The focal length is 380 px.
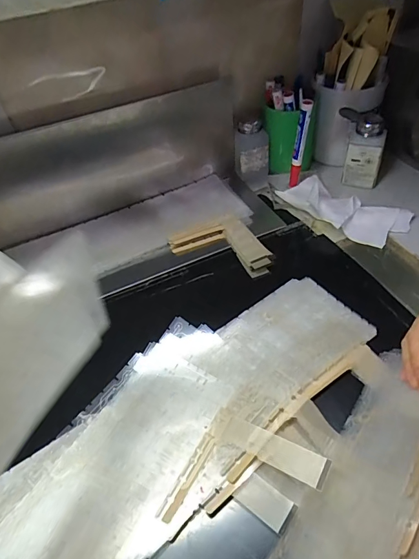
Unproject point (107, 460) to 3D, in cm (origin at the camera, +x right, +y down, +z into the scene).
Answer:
(-9.6, 17.0, 36.2)

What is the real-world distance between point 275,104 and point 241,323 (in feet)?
1.191

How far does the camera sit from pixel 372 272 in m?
0.512

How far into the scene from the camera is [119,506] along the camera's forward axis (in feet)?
1.104

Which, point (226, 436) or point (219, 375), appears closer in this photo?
point (226, 436)

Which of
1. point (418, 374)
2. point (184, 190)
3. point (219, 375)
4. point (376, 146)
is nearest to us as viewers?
point (418, 374)

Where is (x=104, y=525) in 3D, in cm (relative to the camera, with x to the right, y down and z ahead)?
(-8.8, 20.8, 32.8)

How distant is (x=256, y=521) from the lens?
324mm

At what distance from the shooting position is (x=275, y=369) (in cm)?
41.0

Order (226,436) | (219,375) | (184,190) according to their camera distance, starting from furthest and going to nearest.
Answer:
(184,190), (219,375), (226,436)

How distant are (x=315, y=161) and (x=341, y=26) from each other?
20.5cm

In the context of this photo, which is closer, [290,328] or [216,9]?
[290,328]

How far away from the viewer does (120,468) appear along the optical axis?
0.357 metres

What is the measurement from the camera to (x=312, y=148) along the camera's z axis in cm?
66.8

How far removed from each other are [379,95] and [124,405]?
0.572 m

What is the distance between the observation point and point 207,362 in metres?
0.424

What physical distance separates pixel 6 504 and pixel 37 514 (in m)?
0.033

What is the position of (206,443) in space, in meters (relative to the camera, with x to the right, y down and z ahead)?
(-0.003, 0.155, 0.367)

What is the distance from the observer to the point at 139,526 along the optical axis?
0.325 m

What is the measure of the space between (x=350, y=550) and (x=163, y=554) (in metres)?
0.149

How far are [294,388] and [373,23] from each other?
509 millimetres

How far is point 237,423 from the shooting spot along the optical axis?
37.4 centimetres

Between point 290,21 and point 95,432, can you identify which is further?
point 290,21
